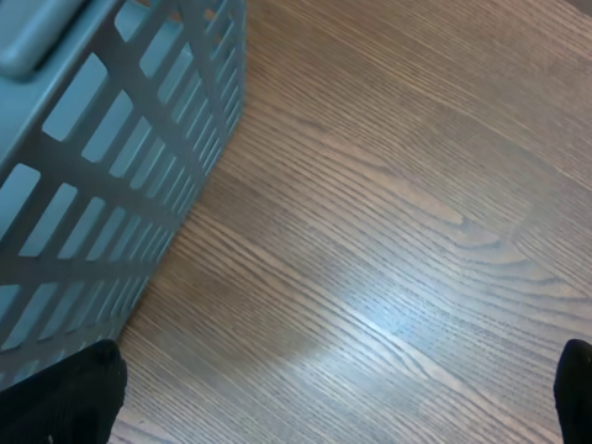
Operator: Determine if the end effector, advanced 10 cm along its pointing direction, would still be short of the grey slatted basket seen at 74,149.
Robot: no
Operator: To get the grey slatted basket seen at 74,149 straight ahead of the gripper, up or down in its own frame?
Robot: up
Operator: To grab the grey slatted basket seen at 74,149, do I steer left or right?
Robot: left
